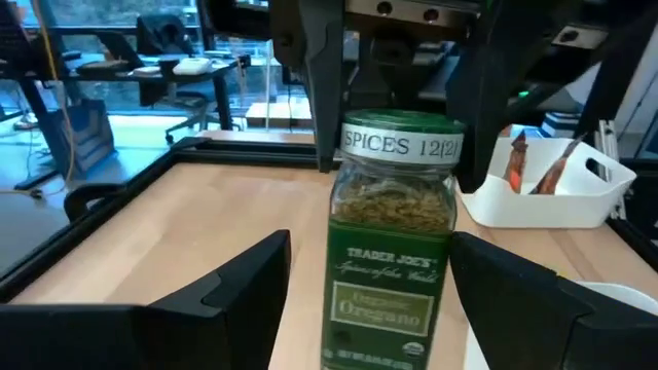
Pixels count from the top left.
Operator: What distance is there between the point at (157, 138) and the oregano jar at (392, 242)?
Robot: Around 341.7 centimetres
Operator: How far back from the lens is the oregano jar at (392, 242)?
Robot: Around 11.0 centimetres
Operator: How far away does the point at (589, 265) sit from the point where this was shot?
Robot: Around 39.6 centimetres
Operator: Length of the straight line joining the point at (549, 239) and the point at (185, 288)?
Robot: Around 49.2 centimetres
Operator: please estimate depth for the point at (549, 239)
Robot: Around 43.9 centimetres
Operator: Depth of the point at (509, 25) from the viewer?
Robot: Around 11.9 centimetres
